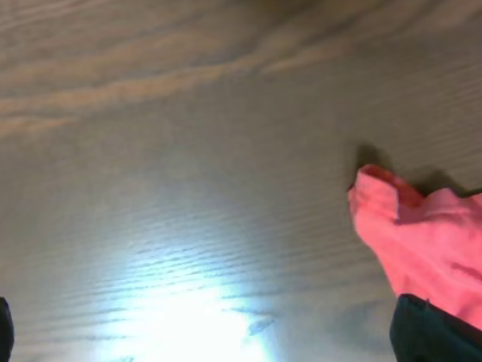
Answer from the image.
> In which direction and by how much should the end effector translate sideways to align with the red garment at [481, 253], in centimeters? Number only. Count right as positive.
+17.7
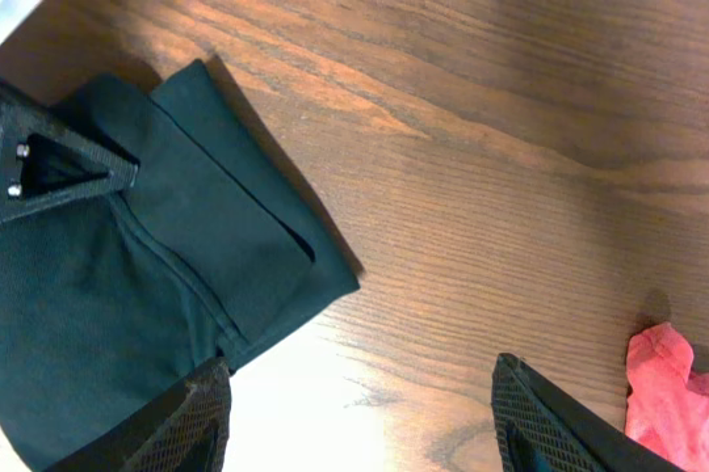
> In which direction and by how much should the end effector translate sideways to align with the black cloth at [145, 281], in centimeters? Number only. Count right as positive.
-14.0
